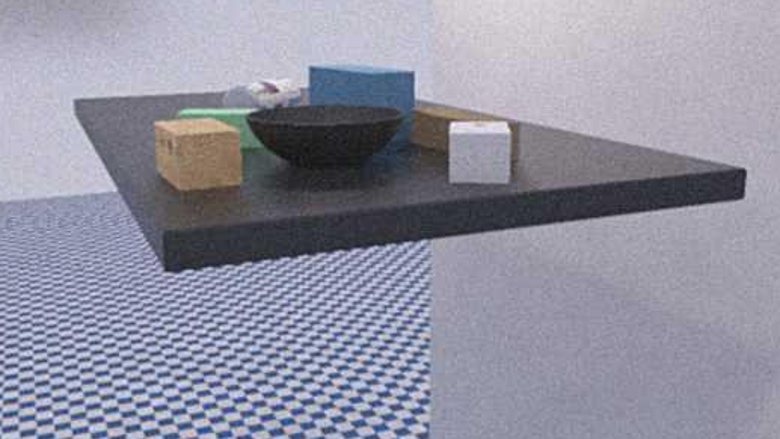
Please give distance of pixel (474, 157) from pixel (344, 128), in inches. about 4.6 inches
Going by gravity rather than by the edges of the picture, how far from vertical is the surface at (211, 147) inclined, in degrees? about 0 degrees
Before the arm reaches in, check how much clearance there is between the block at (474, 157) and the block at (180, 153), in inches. about 6.9 inches
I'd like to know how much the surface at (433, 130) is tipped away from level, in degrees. about 90 degrees
